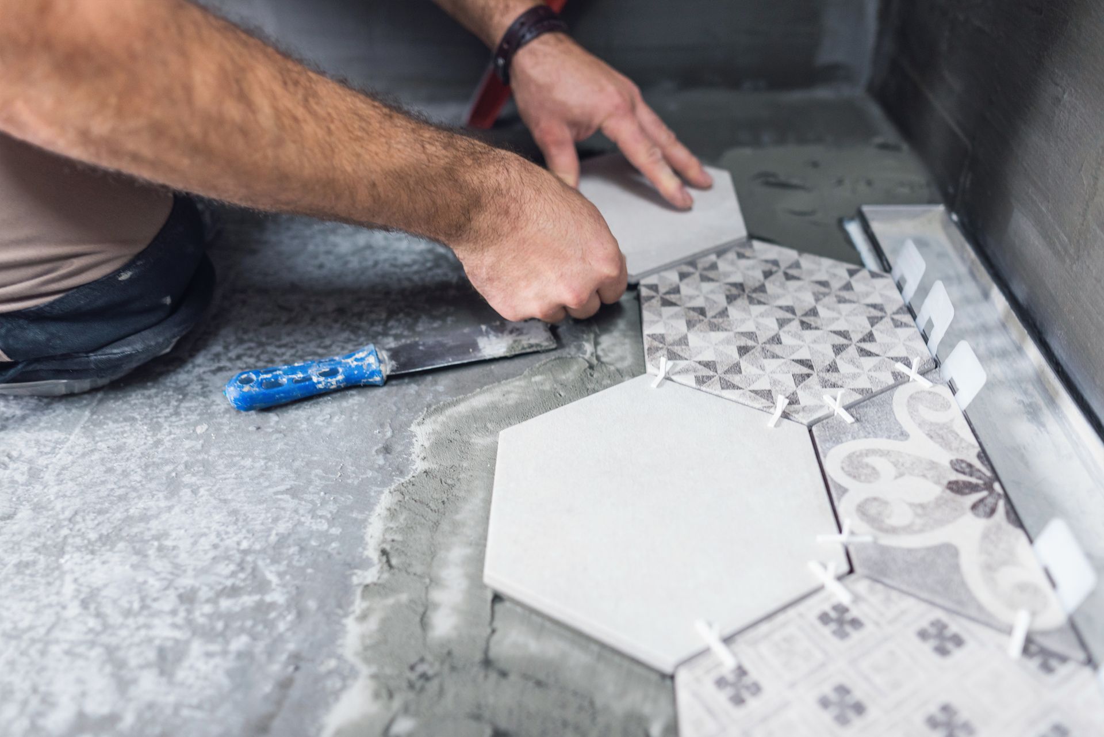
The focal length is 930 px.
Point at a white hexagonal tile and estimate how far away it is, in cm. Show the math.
Pixel: (656, 518)
Endpoints: (490, 518), (835, 518)
Size in the image = 835 - 490 = 345 px
Physical size ≈ 20.5 cm
Distance = focal length · physical size / size in the image = 930 · 20.5 / 345 = 55.3 cm
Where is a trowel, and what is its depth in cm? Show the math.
Pixel: (386, 363)
Endpoints: (226, 393), (548, 331)
Size in the image = √((548 - 226)² + (393 - 331)²) = 328 px
Physical size ≈ 23.2 cm
Distance = focal length · physical size / size in the image = 930 · 23.2 / 328 = 65.8 cm
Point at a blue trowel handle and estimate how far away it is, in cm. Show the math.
Pixel: (305, 379)
Endpoints: (222, 392), (382, 363)
Size in the image = √((382 - 222)² + (392 - 363)²) = 163 px
Physical size ≈ 11.3 cm
Distance = focal length · physical size / size in the image = 930 · 11.3 / 163 = 64.5 cm
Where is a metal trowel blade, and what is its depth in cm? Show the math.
Pixel: (469, 345)
Endpoints: (386, 361), (551, 332)
Size in the image = √((551 - 386)² + (361 - 332)²) = 168 px
Physical size ≈ 12.5 cm
Distance = focal length · physical size / size in the image = 930 · 12.5 / 168 = 69.2 cm
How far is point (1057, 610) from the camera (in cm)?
49.5
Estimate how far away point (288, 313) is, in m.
0.739
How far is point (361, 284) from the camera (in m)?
0.771
